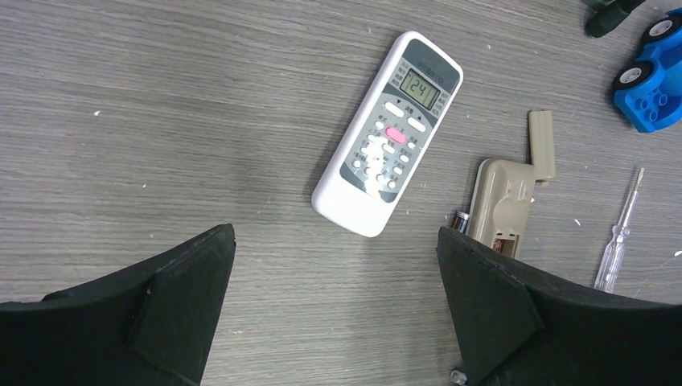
how far away is the beige remote @ (500, 206) from the point at (53, 199)
(A) 49.9 cm
(B) 28.6 cm

B

Nearer to camera: the point at (36, 359), or the point at (499, 73)?
(A) the point at (36, 359)
(B) the point at (499, 73)

A

What's the depth of the beige remote @ (500, 206) in this frame?
(A) 25.9 cm
(B) 13.0 cm

A

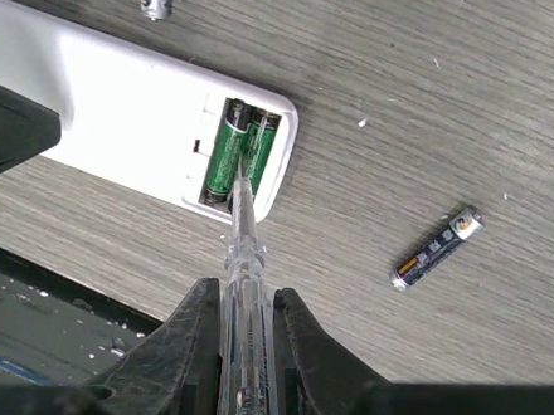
how far away is the point at (100, 105) from the screwdriver @ (242, 262)
(A) 24.0 cm
(B) 9.7 cm
(C) 15.3 cm

B

Nearer to camera: the point at (100, 105), or the screwdriver @ (242, 262)?
(A) the point at (100, 105)
(B) the screwdriver @ (242, 262)

B

What's the depth of the point at (252, 213) in this frame?
(A) 10.2 cm
(B) 5.8 cm
(C) 17.8 cm

C

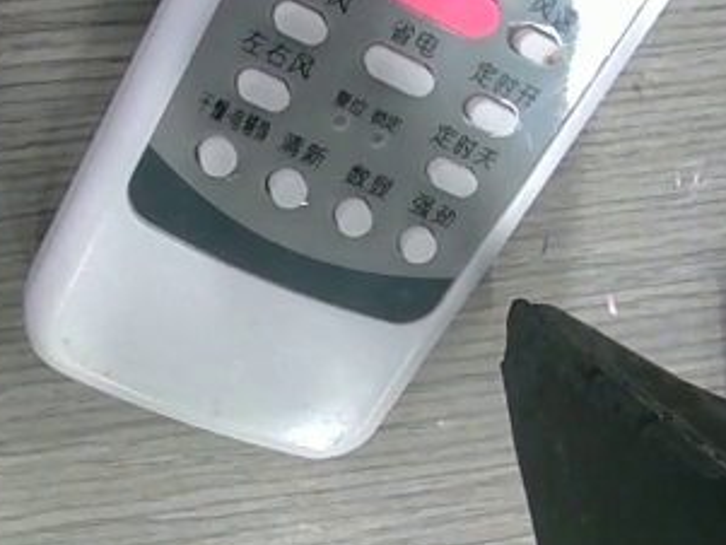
how far away is the white remote @ (365, 71) from the point at (247, 353)
(A) 10.3 cm
(B) 6.6 cm
(C) 4.2 cm

C

Nearer to camera: the point at (507, 452), or the white remote @ (365, 71)?
(A) the white remote @ (365, 71)
(B) the point at (507, 452)

A

What's the depth of the point at (247, 353) in this frame?
(A) 14.0 cm
(B) 34.8 cm
(C) 22.1 cm

A

